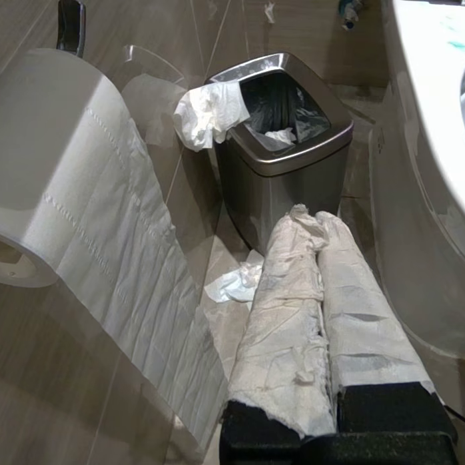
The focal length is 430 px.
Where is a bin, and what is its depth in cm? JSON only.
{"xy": [276, 175], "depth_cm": 64.6}
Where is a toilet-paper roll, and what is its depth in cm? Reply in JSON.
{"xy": [39, 178], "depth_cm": 20.4}
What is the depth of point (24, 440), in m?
0.367
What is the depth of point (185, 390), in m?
0.441
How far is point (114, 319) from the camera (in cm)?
27.6
